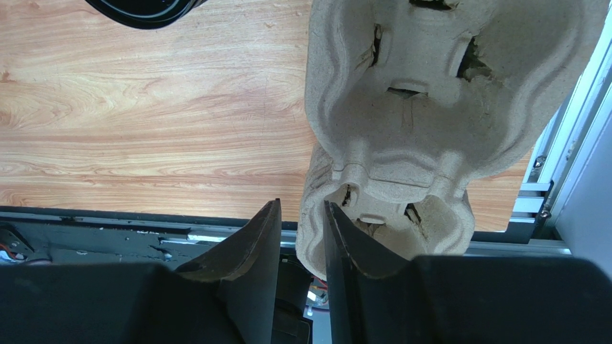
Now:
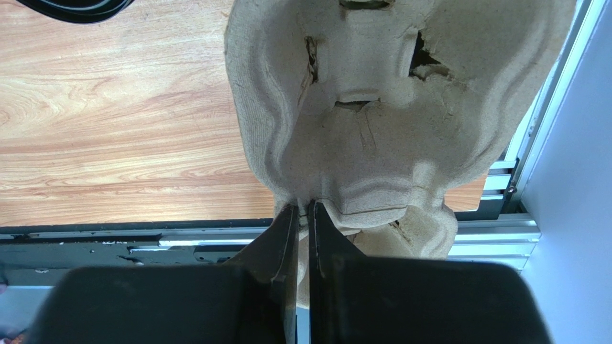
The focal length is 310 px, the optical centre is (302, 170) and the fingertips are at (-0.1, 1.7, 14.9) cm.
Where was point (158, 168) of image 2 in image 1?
[194, 164]
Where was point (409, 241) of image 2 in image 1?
[426, 238]
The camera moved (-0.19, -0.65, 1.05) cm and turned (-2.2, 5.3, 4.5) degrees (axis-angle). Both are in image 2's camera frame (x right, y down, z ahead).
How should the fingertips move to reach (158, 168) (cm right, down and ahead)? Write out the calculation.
Same point in image 1: (194, 164)
Lens distortion: small
Without the rotation = (194, 164) rotated by (2.2, -5.3, -4.5) degrees = (160, 162)
Shift in y = 162 - 168 = -6 px, too small to triangulate
Depth ~ 32.4 cm
Right of the camera = (x - centre x) * depth / focal length = (158 - 302) * 32.4 / 310 = -15.1 cm
Down from the camera = (y - centre y) * depth / focal length = (168 - 170) * 32.4 / 310 = -0.2 cm
From the fingertips = (right, down, depth) - fingertips = (-15.1, -0.2, 32.4) - (-0.1, 1.7, 14.9) = (-15.0, -1.9, 17.5) cm
Between the fingers? no
